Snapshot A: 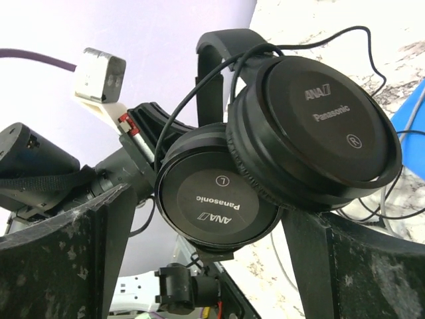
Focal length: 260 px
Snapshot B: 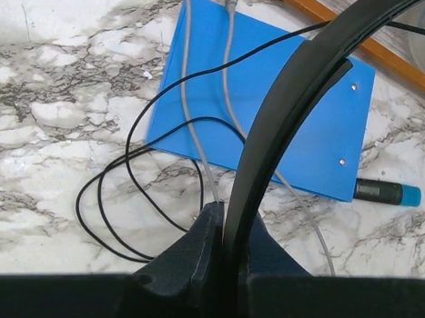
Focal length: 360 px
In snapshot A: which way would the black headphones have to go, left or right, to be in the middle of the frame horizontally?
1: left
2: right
1: left
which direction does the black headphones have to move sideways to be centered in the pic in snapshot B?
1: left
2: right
1: left
